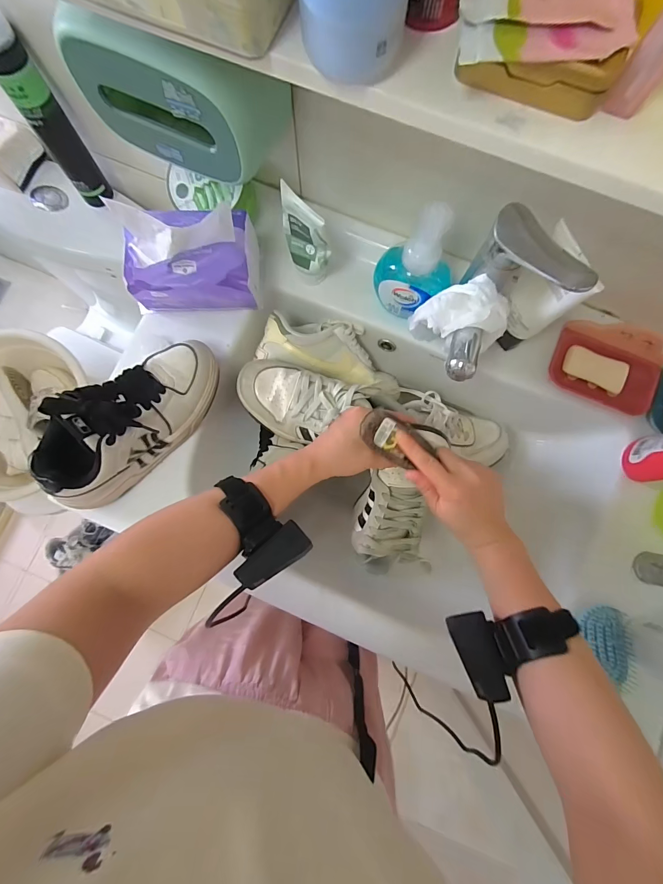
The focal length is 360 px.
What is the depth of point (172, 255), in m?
0.40
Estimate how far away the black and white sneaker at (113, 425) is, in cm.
41.8
